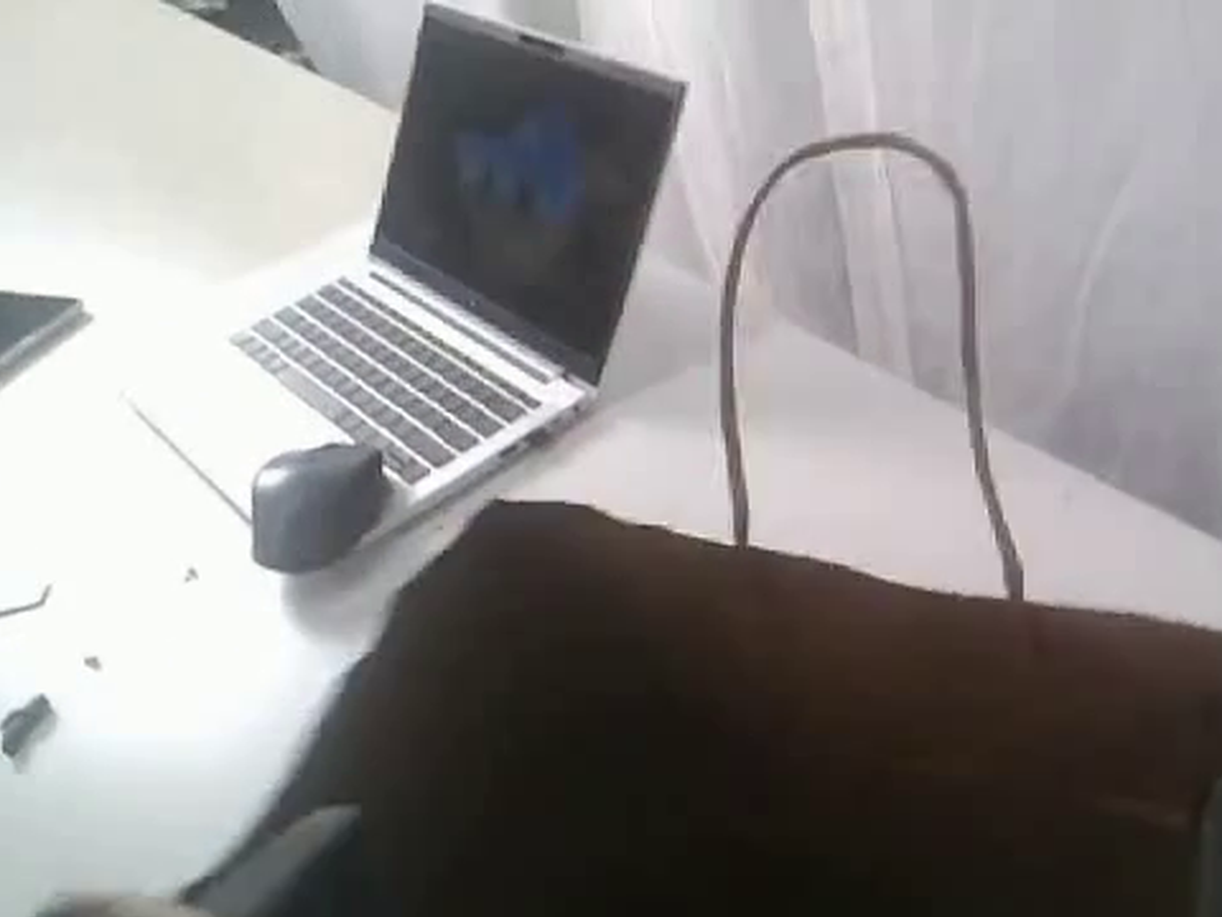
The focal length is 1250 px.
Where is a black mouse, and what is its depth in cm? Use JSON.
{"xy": [319, 497], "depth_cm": 72.8}
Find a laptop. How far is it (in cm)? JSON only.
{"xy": [449, 345], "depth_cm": 89.4}
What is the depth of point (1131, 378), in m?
0.742
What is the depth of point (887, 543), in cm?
68.6
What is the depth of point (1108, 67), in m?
0.646
